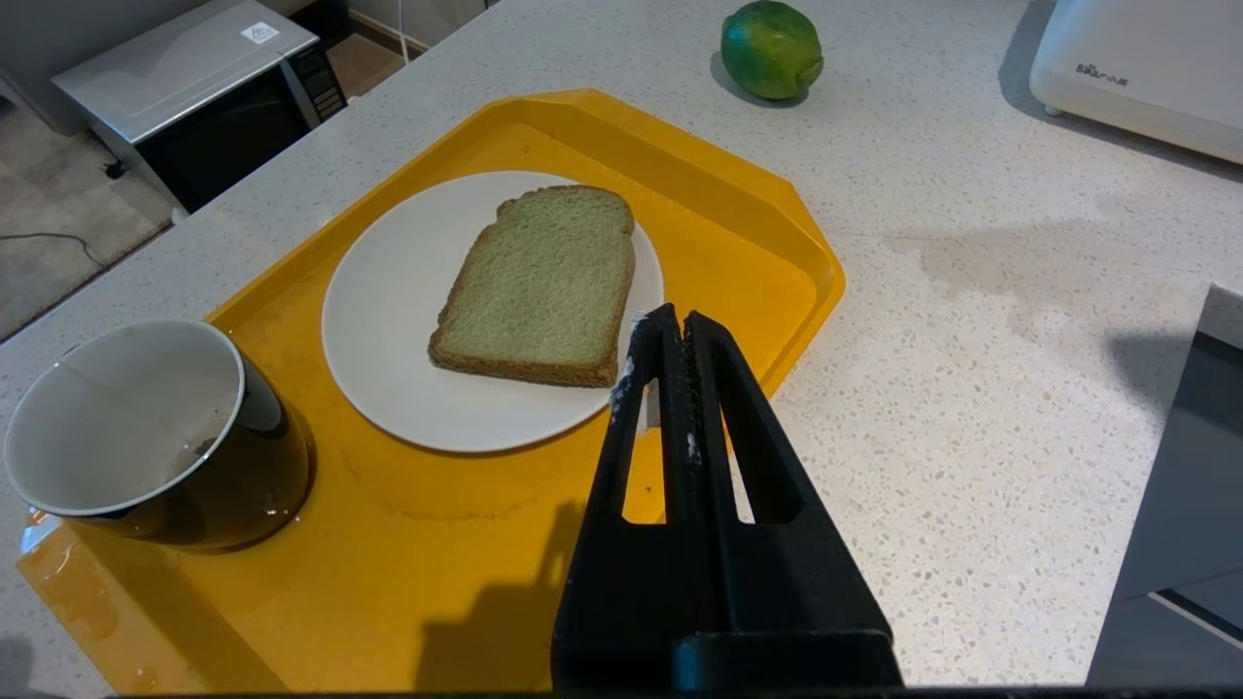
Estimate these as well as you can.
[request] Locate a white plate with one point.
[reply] (387, 320)
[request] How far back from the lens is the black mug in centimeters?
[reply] 29.8
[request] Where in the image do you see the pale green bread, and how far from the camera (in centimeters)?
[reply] (539, 282), 36.6 cm
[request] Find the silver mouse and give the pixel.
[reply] Not in view
